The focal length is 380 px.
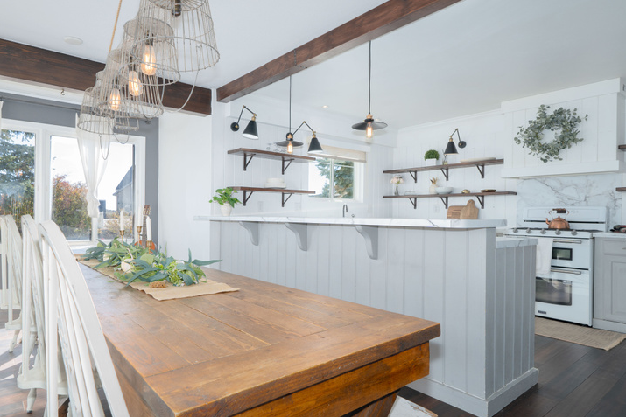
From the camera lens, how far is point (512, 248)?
2.35 meters

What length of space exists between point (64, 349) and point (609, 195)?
5.36 metres

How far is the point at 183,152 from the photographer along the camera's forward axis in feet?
15.4

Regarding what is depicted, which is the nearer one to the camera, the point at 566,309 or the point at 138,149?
the point at 566,309

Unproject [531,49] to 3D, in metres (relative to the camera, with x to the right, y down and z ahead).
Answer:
(1.81, -1.35, 3.51)

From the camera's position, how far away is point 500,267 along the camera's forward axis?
7.30 ft

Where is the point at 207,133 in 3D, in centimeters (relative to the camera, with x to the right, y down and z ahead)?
(-124, -87, 428)

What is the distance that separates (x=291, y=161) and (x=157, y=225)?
215 centimetres

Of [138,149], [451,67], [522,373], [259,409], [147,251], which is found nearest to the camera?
[259,409]

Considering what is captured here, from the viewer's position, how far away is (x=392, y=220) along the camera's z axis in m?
2.31

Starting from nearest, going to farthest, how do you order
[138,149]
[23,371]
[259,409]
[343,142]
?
[259,409] < [23,371] < [138,149] < [343,142]

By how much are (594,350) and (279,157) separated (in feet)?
11.8

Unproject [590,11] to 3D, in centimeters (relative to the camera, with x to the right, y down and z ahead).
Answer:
(189, -137, 294)

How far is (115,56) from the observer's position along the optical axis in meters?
1.96

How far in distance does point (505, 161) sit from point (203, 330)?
488 centimetres

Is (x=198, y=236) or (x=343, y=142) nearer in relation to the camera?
(x=198, y=236)

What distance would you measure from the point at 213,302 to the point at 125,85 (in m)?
1.41

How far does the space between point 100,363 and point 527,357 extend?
268cm

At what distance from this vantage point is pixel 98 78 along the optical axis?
6.81ft

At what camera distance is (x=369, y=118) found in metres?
3.32

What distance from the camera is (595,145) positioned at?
442cm

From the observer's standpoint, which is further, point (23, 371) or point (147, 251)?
point (147, 251)

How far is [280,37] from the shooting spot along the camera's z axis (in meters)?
3.13
